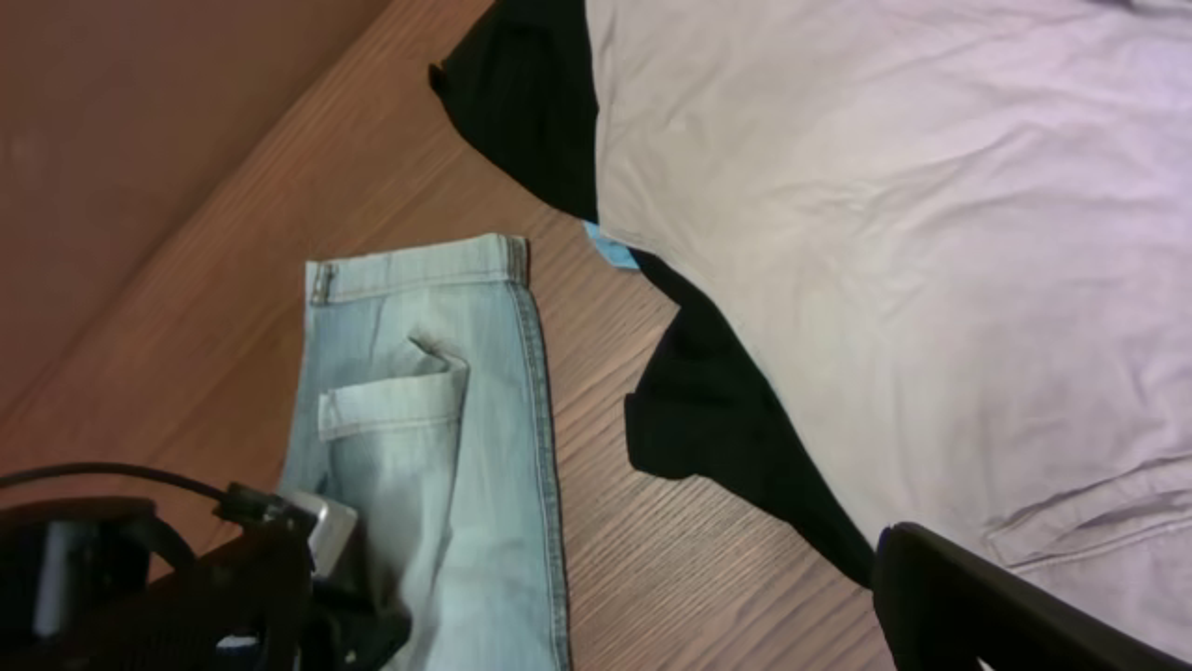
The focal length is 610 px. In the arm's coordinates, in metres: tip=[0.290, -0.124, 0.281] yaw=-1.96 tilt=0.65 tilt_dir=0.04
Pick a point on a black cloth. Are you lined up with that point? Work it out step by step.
Black cloth: at (710, 429)
Spot straight below the gripper: (733, 463)
Gap right in the picture ≈ -0.012 m
Gap up in the picture ≈ 0.020 m
Picture right, in the arm's axes = (cos(yaw), sin(yaw)) = (cos(-1.96), sin(-1.96)) = (-0.379, -0.925)
Picture up, in the arm's axes = (-sin(yaw), cos(yaw)) = (0.925, -0.379)
Move = gap right × picture right + gap up × picture up = -0.012 × (-0.379, -0.925) + 0.020 × (0.925, -0.379) = (0.023, 0.004) m
Goal = tip + move = (0.290, -0.124) + (0.023, 0.004) = (0.313, -0.120) m
Length of the move = √(0.023² + 0.004²) = 0.023 m
Lined up (within 0.02 m)? 0.023 ≥ 0.02, so no
